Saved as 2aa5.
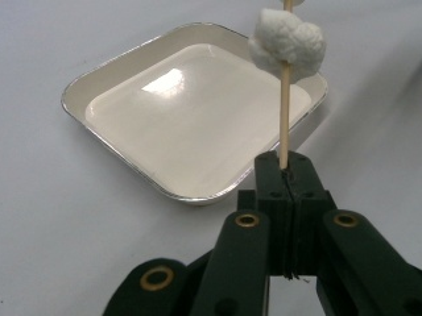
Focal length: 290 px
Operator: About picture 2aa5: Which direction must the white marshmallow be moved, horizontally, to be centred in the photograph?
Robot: Left
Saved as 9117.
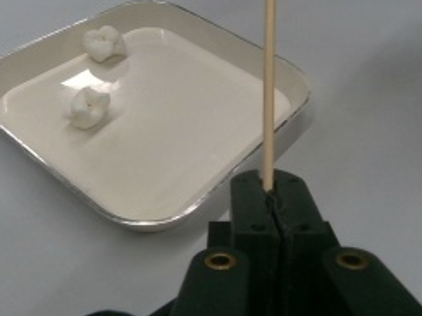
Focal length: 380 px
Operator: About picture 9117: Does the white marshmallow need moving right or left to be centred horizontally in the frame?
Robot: Right
